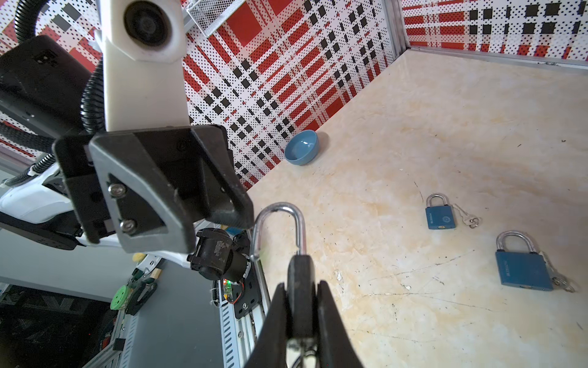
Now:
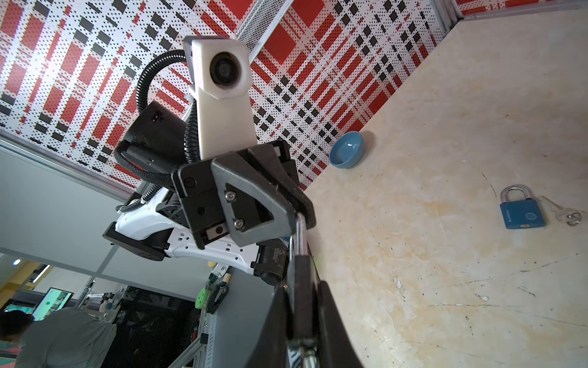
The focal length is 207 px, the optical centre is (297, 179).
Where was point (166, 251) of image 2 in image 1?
[79, 239]
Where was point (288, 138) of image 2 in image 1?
[243, 126]
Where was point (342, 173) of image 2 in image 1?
[295, 169]
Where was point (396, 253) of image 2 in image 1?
[339, 248]
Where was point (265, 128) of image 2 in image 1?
[218, 111]
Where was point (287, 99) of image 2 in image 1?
[246, 85]
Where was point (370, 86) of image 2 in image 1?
[329, 91]
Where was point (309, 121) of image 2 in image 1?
[267, 113]
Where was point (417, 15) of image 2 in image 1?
[375, 35]
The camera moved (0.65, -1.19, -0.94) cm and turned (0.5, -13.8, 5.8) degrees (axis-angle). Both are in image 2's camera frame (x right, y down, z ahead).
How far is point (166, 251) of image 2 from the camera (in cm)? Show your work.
Same point in image 1: (79, 239)
Lens distortion: small
With the camera's turn undone = (79, 239) rotated by (-0.5, 13.8, -5.8) degrees = (169, 246)
Disparity in y = 246 − 251 = -5 px, too small to triangulate
Depth by eye ≈ 42.7 cm
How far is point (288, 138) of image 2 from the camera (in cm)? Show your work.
Same point in image 1: (243, 126)
Lens distortion: small
With the camera's turn undone = (243, 126) rotated by (-0.5, 13.8, -5.8) degrees = (289, 133)
Disparity in y = 133 − 138 = -5 px, too small to triangulate
Depth by eye ≈ 70.3 cm
